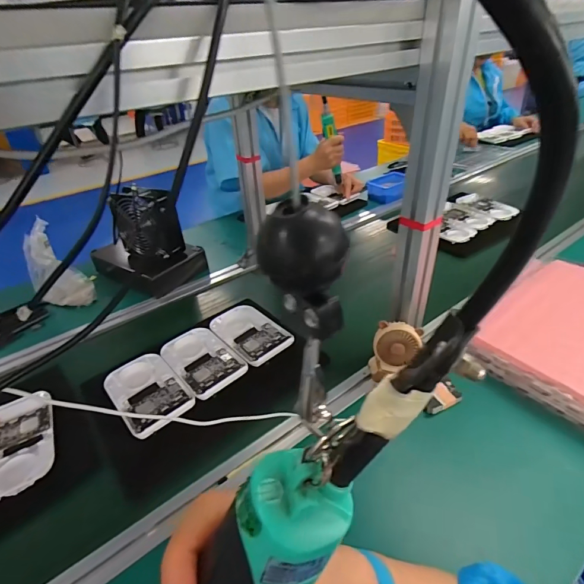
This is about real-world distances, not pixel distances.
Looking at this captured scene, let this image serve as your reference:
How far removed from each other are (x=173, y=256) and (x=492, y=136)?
5.060 ft

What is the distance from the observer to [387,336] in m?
0.546

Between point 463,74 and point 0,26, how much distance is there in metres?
0.395

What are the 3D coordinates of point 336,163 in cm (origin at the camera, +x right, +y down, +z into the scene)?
(12.5, -35.8, 102.5)

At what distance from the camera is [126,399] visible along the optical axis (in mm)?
573

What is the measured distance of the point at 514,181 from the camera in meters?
1.281

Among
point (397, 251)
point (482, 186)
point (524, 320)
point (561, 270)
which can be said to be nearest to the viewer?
point (397, 251)

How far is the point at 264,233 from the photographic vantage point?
87.7cm

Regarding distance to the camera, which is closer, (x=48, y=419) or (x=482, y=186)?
(x=48, y=419)

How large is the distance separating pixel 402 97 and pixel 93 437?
64.1 cm

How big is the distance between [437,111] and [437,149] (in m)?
0.040

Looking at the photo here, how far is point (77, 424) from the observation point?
569 millimetres

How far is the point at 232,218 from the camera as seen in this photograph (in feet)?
3.879

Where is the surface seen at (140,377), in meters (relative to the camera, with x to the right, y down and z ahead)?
(-0.250, 0.142, 0.608)

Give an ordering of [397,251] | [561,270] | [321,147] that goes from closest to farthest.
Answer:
[397,251] < [561,270] < [321,147]

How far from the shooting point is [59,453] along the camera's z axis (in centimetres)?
50.6

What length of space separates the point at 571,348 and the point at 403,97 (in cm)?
45.2

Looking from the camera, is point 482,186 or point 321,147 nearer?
point 321,147

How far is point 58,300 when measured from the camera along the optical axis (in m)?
0.820

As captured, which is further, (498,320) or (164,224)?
(164,224)

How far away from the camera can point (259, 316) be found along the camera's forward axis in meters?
0.710

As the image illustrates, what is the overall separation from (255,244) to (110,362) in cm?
40.5

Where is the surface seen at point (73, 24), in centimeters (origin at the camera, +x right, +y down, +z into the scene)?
(-12.7, -15.6, 21.4)
